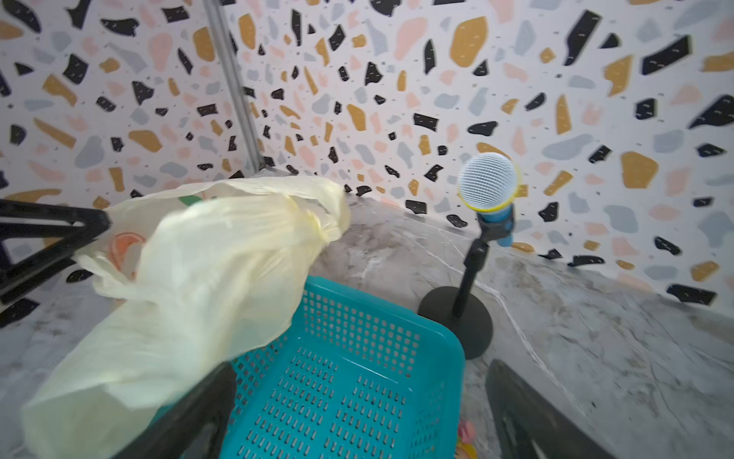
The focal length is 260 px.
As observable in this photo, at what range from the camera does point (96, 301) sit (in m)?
0.454

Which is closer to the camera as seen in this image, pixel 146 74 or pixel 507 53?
pixel 507 53

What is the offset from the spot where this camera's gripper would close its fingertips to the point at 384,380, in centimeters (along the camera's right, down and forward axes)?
(3.3, 14.6, 25.8)

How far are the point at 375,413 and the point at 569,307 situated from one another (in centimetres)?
35.8

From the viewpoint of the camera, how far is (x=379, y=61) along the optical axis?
49.5 centimetres

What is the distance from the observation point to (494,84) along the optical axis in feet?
1.399

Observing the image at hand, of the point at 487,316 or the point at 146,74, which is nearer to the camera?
the point at 487,316

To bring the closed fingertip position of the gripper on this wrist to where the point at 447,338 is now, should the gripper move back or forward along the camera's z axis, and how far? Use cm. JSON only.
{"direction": "forward", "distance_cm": 19.3}

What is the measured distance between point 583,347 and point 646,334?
11.0cm

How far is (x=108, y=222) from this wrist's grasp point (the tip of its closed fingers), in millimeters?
245

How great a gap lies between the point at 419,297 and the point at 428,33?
42.2 cm

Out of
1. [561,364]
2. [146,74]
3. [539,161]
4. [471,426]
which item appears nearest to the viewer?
[471,426]

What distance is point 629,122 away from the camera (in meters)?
0.371

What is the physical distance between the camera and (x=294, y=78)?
607mm

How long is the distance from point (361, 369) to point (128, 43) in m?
0.713

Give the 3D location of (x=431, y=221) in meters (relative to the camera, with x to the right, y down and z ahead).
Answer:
(0.168, -0.013, 0.619)

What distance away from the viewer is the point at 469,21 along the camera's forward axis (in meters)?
0.400

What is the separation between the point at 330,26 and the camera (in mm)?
504

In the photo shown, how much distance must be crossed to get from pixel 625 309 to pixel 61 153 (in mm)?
1022

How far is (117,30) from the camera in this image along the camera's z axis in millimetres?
486

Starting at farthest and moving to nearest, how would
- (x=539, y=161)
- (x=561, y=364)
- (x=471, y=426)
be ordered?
(x=539, y=161), (x=561, y=364), (x=471, y=426)

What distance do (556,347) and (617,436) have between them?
10.2 cm

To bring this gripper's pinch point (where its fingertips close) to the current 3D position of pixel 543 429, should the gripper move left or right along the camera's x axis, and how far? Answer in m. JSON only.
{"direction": "right", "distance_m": 0.048}

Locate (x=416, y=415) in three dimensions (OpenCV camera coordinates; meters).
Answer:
(0.067, 0.214, 0.311)

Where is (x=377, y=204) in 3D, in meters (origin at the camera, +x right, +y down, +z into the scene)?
(0.040, -0.054, 0.662)

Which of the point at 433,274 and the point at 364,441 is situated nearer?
the point at 364,441

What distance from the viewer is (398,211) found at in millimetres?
642
